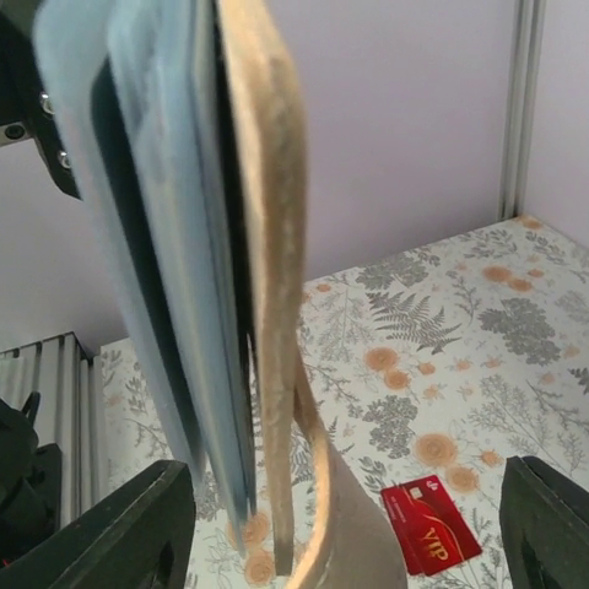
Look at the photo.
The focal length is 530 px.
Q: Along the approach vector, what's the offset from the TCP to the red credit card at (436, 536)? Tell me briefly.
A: Estimated 0.256 meters.
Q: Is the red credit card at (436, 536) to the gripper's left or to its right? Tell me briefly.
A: Right, judging by the image.
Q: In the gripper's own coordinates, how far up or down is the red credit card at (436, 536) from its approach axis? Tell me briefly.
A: 0.313 meters down relative to the gripper axis.
